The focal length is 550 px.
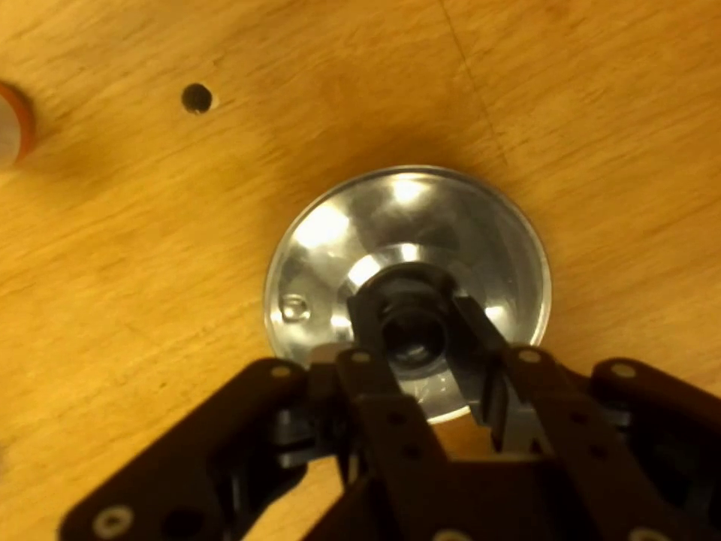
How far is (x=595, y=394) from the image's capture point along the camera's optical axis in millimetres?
122

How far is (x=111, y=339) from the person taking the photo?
20.1cm

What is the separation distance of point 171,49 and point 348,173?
0.067 meters

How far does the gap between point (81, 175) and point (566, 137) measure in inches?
6.34

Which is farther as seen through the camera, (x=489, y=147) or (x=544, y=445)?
(x=489, y=147)

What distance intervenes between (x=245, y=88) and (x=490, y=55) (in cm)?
7.7

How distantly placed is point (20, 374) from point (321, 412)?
5.86 inches

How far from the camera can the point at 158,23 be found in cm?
16.2

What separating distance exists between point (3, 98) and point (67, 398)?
115 millimetres

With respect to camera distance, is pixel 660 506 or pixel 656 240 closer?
pixel 660 506

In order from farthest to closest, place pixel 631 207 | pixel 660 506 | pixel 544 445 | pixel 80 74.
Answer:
pixel 631 207, pixel 80 74, pixel 544 445, pixel 660 506

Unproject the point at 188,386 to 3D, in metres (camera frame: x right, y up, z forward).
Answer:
(-0.067, -0.045, 0.211)

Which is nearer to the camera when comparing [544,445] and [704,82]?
[544,445]

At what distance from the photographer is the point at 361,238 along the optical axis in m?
0.175

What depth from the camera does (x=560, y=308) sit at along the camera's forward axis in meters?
0.212

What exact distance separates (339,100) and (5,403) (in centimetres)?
17.3

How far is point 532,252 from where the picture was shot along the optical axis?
0.181 m

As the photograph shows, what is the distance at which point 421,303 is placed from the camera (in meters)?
0.169

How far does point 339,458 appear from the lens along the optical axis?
4.80 inches

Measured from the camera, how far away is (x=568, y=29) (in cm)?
17.5

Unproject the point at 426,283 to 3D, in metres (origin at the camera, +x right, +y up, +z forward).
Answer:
(0.020, -0.004, 0.173)

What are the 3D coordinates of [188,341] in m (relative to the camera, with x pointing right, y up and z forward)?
(-0.065, -0.027, 0.204)

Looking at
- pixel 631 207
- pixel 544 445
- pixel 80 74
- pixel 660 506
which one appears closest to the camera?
pixel 660 506
